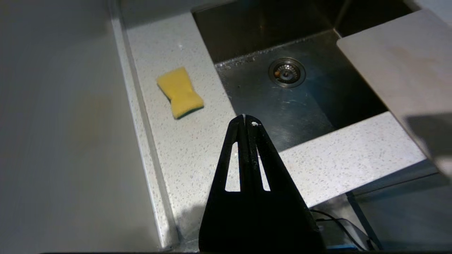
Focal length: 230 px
(1) Assuming the axes x right, y up, z backward, what is the location of the drain in meters relative to the camera?
Solution: (0.194, 0.195, -0.748)
(2) With axes x right, y up, z backward, give the vector in meters that goes from the camera to the soft yellow sponge.
Solution: (-0.097, 0.087, -0.416)
